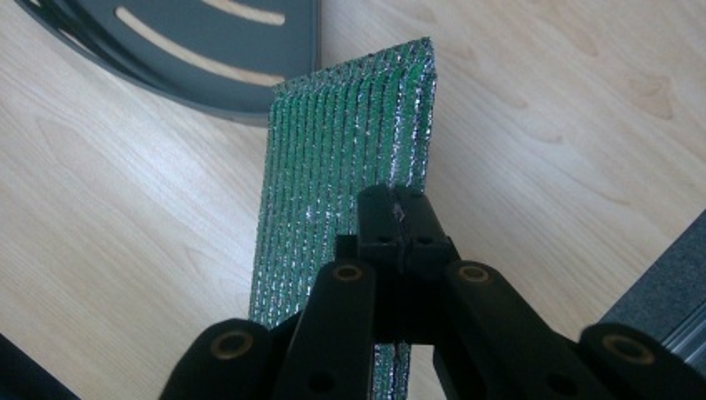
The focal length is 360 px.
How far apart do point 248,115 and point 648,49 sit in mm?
269

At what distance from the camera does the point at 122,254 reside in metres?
0.242

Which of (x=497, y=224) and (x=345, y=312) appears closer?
(x=345, y=312)

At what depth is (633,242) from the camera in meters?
0.247

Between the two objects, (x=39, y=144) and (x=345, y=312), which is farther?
(x=39, y=144)

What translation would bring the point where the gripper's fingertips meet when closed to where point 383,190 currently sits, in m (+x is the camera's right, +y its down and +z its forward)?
(0.001, -0.009, 0.003)

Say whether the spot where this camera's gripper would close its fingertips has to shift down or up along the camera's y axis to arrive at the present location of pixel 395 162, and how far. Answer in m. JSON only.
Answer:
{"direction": "up", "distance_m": 0.019}

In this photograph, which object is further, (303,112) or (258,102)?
(258,102)

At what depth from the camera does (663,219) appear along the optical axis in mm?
247

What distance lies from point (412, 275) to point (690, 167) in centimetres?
27.5

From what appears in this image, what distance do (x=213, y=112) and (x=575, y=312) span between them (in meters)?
0.281

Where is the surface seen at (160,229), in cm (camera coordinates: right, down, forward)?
(-12.8, 2.0, 24.1)

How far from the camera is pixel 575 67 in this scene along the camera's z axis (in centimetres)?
24.0

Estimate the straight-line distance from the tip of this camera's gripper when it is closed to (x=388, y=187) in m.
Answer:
0.013

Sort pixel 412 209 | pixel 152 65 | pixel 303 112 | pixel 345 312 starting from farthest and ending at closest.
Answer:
pixel 152 65, pixel 303 112, pixel 412 209, pixel 345 312

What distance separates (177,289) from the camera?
24.4 cm

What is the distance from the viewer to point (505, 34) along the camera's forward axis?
0.238 meters

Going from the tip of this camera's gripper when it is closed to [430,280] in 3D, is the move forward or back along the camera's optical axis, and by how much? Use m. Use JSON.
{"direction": "back", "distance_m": 0.033}

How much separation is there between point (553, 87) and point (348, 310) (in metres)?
0.242

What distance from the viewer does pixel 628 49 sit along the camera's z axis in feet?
0.786

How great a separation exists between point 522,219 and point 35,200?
0.326m

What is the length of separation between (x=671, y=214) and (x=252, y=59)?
30.2cm

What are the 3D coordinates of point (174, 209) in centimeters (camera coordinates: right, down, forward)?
(-11.9, 0.6, 24.1)

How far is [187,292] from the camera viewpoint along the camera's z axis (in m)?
0.244

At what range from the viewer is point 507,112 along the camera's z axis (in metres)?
0.241

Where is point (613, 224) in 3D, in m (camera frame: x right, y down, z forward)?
(0.179, 0.017, 0.246)

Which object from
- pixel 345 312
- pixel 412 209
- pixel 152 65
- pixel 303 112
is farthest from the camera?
pixel 152 65
